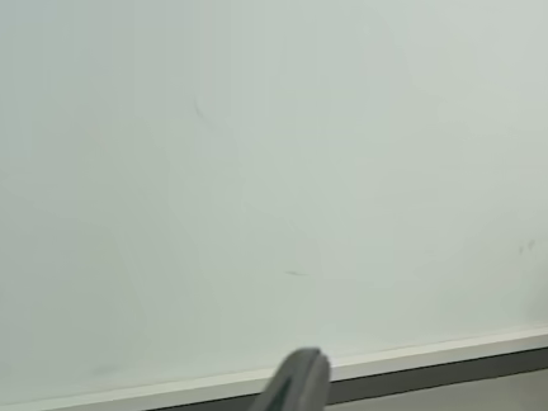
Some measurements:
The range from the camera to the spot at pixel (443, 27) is 58 cm.
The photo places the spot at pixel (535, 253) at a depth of 71 cm.
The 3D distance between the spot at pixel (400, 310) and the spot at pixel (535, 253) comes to 18 cm.
